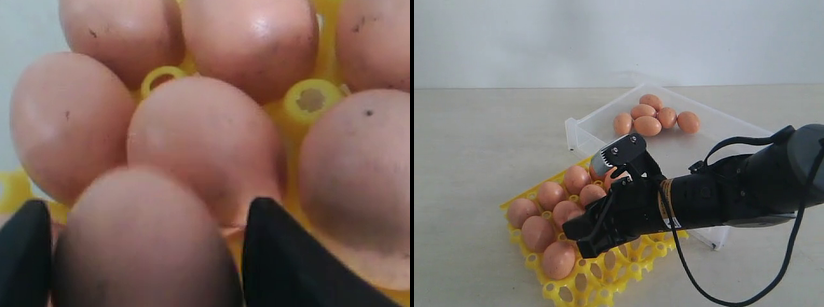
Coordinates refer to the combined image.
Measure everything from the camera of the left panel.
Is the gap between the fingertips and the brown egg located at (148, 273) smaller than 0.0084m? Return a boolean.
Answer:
false
